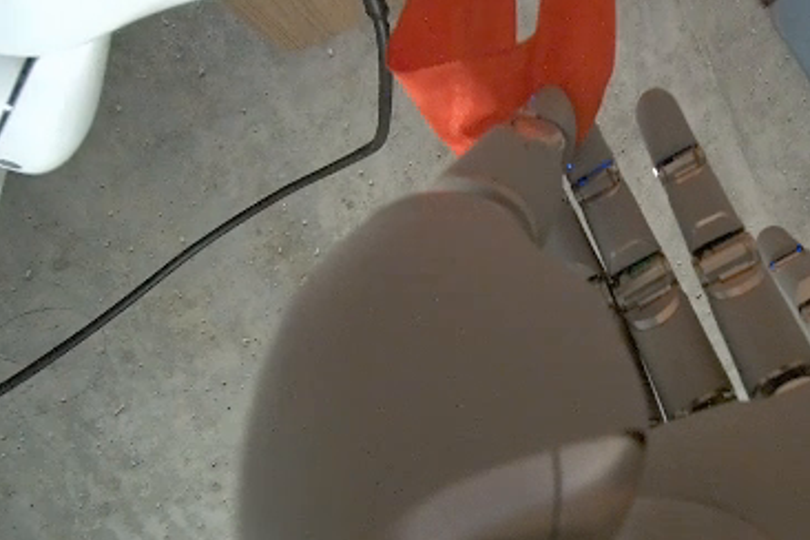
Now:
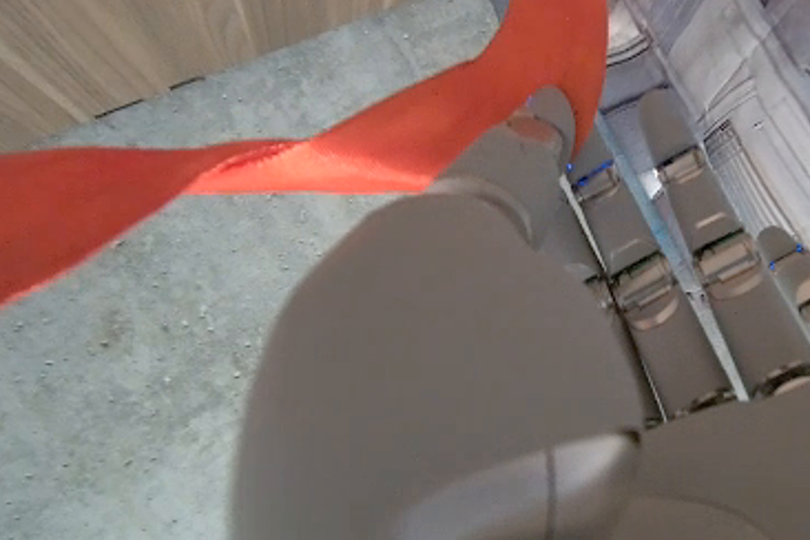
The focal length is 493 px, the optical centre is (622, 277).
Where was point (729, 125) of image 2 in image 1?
out of view
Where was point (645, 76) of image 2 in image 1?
out of view
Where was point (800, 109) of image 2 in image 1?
out of view
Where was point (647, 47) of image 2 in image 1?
out of view
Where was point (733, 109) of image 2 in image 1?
out of view
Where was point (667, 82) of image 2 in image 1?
out of view
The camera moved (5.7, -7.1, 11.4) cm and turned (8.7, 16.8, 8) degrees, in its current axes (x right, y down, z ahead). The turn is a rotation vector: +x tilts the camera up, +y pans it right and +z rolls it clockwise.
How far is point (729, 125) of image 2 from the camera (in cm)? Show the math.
Match in image 1: out of view, so can't triangulate
Depth ≈ 58.6 cm
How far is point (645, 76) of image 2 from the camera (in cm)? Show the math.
Match in image 1: out of view, so can't triangulate
Depth ≈ 67.8 cm
